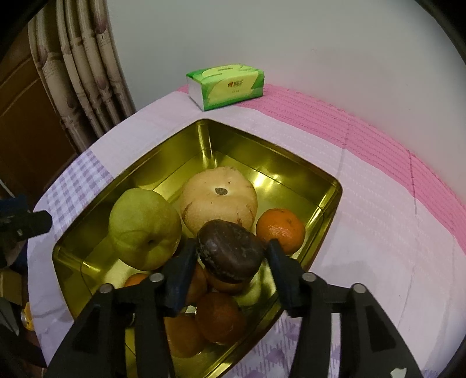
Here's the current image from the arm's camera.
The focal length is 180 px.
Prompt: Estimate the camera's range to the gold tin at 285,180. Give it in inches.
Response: 7 inches

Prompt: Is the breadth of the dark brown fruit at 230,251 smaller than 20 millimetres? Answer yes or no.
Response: no

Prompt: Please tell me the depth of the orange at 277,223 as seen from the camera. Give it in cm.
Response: 13 centimetres

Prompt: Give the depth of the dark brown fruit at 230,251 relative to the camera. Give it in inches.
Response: 3 inches

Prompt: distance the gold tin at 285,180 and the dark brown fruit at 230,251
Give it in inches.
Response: 5 inches

